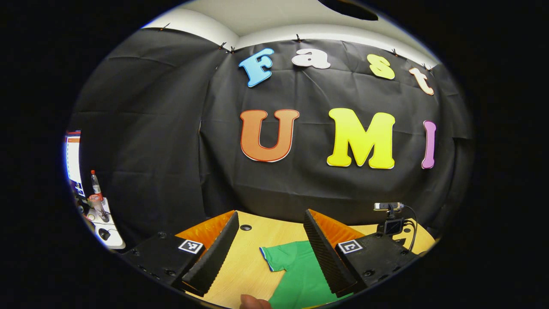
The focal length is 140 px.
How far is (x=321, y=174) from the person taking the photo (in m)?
0.566

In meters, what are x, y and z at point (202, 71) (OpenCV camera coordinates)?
(-0.494, -0.662, 0.672)

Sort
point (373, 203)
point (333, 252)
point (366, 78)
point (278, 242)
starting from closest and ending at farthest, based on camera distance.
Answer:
1. point (333, 252)
2. point (278, 242)
3. point (373, 203)
4. point (366, 78)

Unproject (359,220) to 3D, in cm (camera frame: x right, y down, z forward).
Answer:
(41.3, 35.2, 50.0)

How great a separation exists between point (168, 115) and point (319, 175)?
823 mm

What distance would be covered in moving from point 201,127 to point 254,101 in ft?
1.158

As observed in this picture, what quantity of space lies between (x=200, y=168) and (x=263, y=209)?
0.431 m

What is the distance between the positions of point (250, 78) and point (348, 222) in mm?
1096

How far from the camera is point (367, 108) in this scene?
0.507 m

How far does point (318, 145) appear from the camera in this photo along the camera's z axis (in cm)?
58.8

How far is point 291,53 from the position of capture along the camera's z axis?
2.233 feet

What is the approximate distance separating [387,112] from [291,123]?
0.500 metres

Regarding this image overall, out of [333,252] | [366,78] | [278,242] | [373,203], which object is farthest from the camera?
[366,78]

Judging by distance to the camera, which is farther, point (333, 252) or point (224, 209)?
point (224, 209)

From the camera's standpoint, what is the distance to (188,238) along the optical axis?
74 mm

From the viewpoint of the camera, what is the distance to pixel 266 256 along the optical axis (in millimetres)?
333

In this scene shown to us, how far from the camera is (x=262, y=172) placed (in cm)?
65.0

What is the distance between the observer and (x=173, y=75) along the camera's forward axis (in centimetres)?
50.1

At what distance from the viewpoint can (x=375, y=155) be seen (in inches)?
18.68

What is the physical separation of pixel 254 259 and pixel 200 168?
605mm

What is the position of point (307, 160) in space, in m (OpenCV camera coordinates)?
(0.150, 0.023, 0.596)

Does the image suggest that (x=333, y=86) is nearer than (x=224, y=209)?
Yes

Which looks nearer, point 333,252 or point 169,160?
point 333,252
